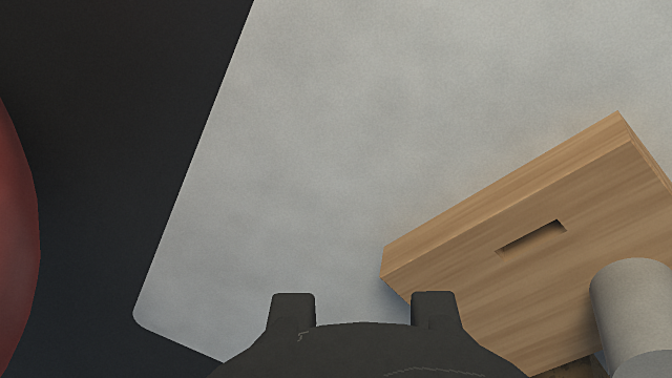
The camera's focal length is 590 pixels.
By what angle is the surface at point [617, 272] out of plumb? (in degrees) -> 0°
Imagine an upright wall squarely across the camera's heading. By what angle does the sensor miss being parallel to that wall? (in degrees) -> 53°
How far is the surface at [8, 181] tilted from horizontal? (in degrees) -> 69°
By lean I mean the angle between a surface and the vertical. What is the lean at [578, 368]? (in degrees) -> 0°
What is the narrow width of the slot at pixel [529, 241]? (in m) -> 0.007 metres
